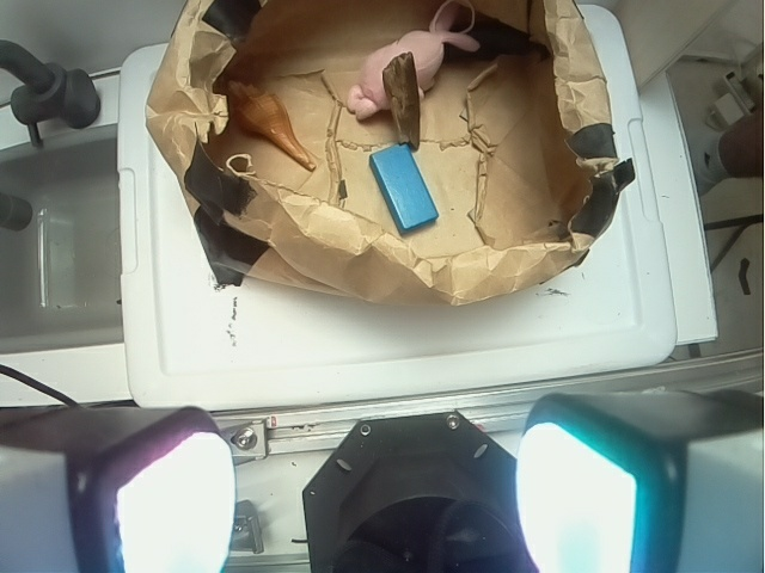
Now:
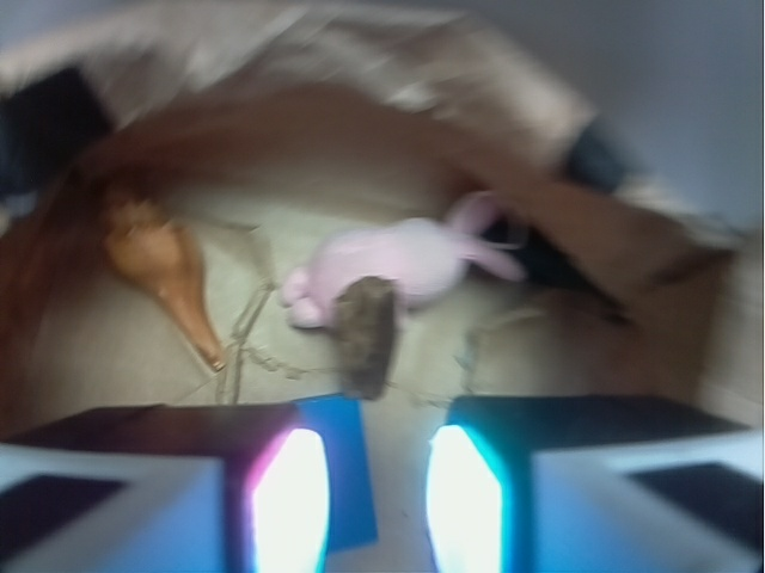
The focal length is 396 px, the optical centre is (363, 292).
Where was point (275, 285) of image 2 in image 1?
[343, 103]
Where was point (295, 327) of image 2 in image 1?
[361, 121]
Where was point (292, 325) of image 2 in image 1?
[359, 120]
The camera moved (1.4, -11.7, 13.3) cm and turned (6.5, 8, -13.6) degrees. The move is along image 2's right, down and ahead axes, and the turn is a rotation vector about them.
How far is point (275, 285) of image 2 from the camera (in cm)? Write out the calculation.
In image 1: (343, 103)
Lens distortion: small
Without the rotation = (343, 103) rotated by (-6.5, -8, 13.6) degrees = (328, 148)
Parallax in y = 148 - 285 = -137 px
Pixels from centre = 148 - 292 = -144 px
Depth = (focal length · move down - pixels from centre · move ahead) / parallax = (396 · (-11.7) - (-144) · 13.3) / (-137) = (-4633.2 - (-1915.2)) / (-137) = -2718 / (-137) = 19.8 cm
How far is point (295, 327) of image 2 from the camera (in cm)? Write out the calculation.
In image 1: (361, 121)
Lens distortion: small
Without the rotation = (361, 121) rotated by (-6.5, -8, 13.6) degrees = (341, 169)
Parallax in y = 169 - 327 = -158 px
Pixels from centre = 169 - 292 = -123 px
Depth = (focal length · move down - pixels from centre · move ahead) / parallax = (396 · (-11.7) - (-123) · 13.3) / (-158) = (-4633.2 - (-1635.9)) / (-158) = -2997.3 / (-158) = 19.0 cm
